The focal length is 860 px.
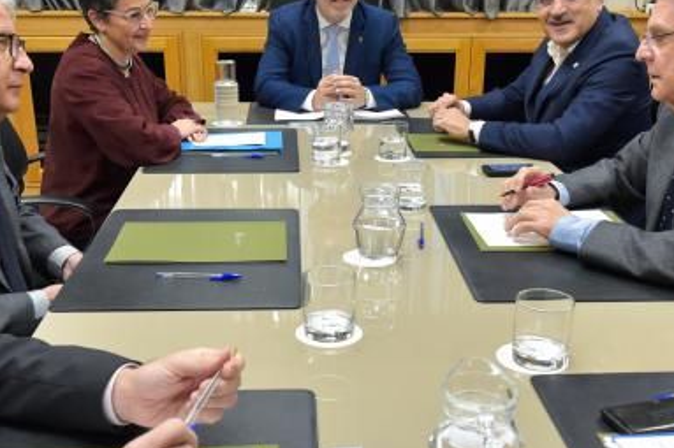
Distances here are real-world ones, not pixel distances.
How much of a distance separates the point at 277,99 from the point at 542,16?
109cm

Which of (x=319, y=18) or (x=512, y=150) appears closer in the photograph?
(x=512, y=150)

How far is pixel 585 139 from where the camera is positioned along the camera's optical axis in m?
2.85

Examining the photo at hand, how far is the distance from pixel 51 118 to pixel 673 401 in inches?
93.8

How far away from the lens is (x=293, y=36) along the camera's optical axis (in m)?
3.76

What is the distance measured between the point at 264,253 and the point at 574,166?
150cm

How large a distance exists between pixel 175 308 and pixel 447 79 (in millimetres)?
3708

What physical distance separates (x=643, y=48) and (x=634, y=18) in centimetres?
286

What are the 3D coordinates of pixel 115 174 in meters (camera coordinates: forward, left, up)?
(3.01, 0.77, 0.17)

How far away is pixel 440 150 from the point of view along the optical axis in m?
2.86

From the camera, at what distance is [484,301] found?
1.57m

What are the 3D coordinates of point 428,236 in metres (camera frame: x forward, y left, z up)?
(1.96, -0.21, -0.03)

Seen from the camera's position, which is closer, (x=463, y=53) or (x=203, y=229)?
(x=203, y=229)

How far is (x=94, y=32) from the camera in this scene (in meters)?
3.08

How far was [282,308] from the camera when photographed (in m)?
1.52

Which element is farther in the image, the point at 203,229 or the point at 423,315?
the point at 203,229

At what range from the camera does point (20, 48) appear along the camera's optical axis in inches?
81.5

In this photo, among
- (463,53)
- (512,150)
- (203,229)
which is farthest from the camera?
(463,53)

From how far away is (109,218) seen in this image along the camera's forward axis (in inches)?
79.7

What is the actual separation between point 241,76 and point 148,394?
12.4 ft

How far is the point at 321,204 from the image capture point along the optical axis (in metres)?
2.19

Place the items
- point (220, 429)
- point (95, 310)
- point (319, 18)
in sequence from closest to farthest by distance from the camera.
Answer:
point (220, 429), point (95, 310), point (319, 18)

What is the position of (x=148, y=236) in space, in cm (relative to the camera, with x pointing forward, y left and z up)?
(190, 41, -3)
